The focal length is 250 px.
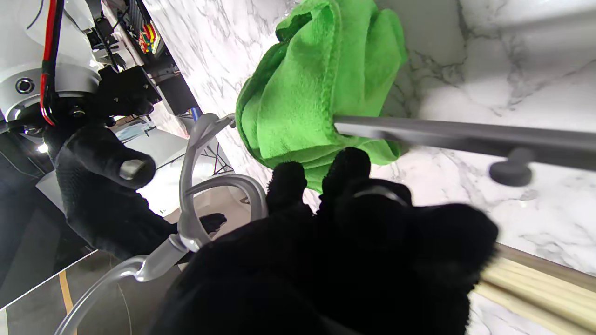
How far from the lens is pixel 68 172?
0.616 ft

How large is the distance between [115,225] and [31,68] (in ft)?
0.441

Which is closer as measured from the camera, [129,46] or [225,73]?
[225,73]

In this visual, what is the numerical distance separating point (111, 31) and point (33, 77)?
150.9 cm

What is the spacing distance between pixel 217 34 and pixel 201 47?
0.109m

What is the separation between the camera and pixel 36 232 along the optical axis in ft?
11.809

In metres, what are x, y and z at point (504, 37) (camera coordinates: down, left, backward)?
(-0.089, -0.134, -0.158)

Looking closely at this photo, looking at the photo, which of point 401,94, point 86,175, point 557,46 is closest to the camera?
point 557,46

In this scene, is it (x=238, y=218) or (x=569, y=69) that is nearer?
(x=569, y=69)

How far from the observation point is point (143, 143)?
3233 millimetres

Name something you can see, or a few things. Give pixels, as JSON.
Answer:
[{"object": "towel", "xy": [316, 83]}]

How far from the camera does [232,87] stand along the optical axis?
539 mm

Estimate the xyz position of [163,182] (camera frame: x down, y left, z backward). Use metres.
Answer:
(0.063, 1.758, -3.451)

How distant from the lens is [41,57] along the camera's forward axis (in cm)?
19.0

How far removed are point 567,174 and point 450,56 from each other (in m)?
0.115

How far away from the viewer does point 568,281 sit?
0.644ft

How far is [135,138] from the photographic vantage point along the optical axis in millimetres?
3156

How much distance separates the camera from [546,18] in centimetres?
13.9
